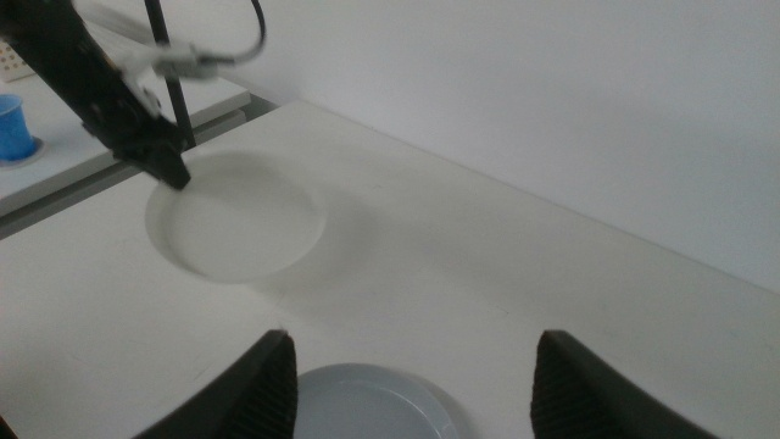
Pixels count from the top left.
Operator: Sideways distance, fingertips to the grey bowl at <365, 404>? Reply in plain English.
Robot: For the grey bowl at <365, 404>: 3.1 centimetres left.
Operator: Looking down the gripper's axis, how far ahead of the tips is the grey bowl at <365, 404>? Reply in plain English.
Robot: I'd say 30.6 centimetres.
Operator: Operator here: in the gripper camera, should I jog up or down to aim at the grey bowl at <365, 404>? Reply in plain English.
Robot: In the picture, down.
